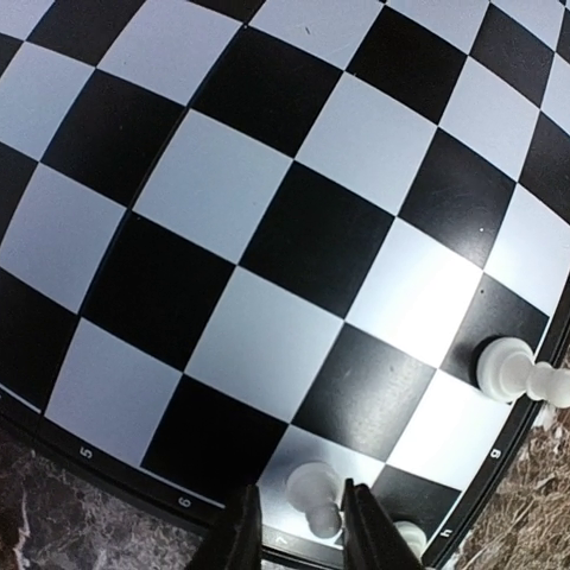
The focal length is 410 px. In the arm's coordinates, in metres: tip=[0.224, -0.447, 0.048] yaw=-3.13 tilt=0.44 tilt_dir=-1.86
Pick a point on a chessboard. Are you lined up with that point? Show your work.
Chessboard: at (235, 234)
Spot straight below the gripper: (302, 501)
Offset right in the picture ~ -0.014 m
Offset up in the picture ~ 0.067 m
Picture right, in the arm's axes = (cos(yaw), sin(yaw)) = (cos(-3.13), sin(-3.13)) = (-1.000, -0.012)
Picture up, in the arm's axes = (-sin(yaw), cos(yaw)) = (0.012, -1.000)
Move = offset right * picture right + offset up * picture up = -0.014 * (-1.000, -0.012) + 0.067 * (0.012, -1.000) = (0.015, -0.067) m
New position = tip + move = (0.224, -0.447) + (0.015, -0.067) = (0.239, -0.514) m
Distance to move = sqrt(0.015**2 + (-0.067)**2) = 0.069 m
Lined up (within 0.02 m)? 0.069 >= 0.02, so no
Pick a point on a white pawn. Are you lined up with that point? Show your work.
White pawn: at (510, 374)
Spot straight below the gripper: (302, 501)
Offset right in the picture ~ 0.060 m
Offset up in the picture ~ 0.028 m
Picture right, in the arm's axes = (cos(yaw), sin(yaw)) = (cos(-3.13), sin(-3.13)) = (-1.000, -0.012)
Picture up, in the arm's axes = (-sin(yaw), cos(yaw)) = (0.012, -1.000)
Move = offset right * picture right + offset up * picture up = 0.060 * (-1.000, -0.012) + 0.028 * (0.012, -1.000) = (-0.060, -0.029) m
New position = tip + move = (0.224, -0.447) + (-0.060, -0.029) = (0.164, -0.476) m
Distance to move = sqrt((-0.060)**2 + (-0.029)**2) = 0.067 m
Lined up (within 0.02 m)? 0.067 >= 0.02, so no
